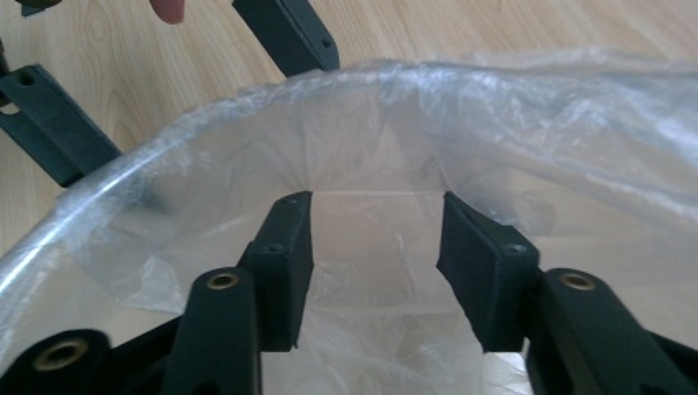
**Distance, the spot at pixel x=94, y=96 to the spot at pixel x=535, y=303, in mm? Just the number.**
325

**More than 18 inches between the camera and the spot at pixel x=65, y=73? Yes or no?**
No

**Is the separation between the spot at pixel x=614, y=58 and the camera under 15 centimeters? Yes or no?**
No

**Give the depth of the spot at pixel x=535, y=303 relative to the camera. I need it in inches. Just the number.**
2.7

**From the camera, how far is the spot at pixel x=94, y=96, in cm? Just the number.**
27.4

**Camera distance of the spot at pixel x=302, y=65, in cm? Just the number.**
11.2

